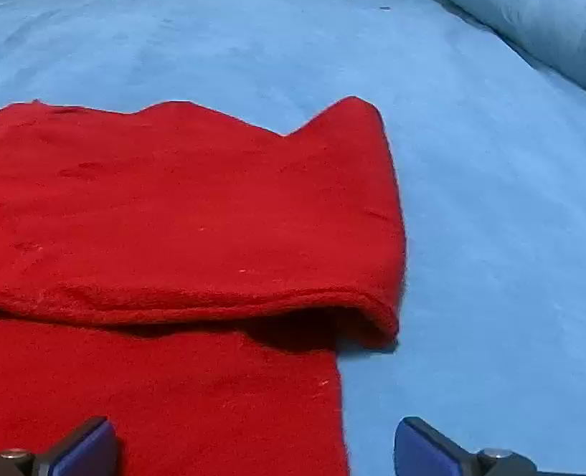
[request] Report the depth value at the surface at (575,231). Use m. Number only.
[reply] 0.273
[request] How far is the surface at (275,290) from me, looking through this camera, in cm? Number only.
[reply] 16.8
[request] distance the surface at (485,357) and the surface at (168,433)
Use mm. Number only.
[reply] 123
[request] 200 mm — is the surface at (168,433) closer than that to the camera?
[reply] yes
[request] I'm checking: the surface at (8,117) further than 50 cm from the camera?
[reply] no
